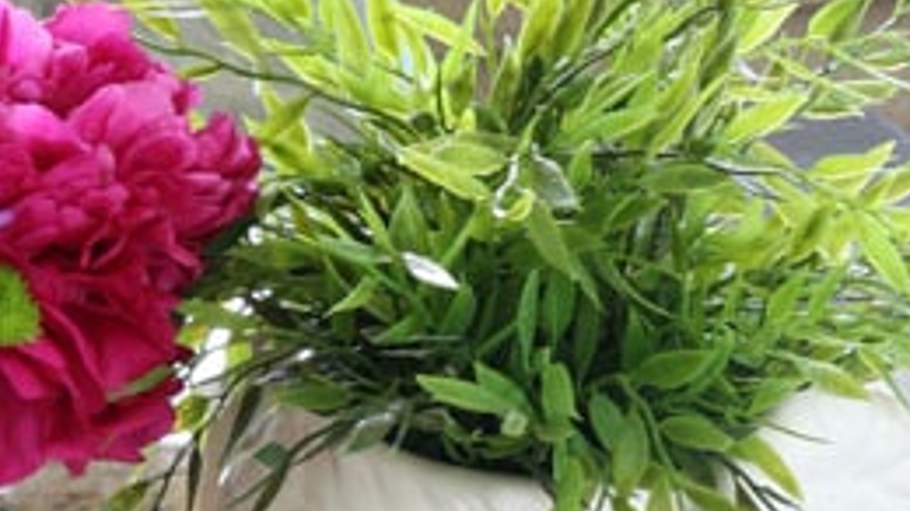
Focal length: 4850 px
Where along the depth axis is the pink peony seen at <57, 215>, counting from the camera? Measure in centimeters. 99 centimeters
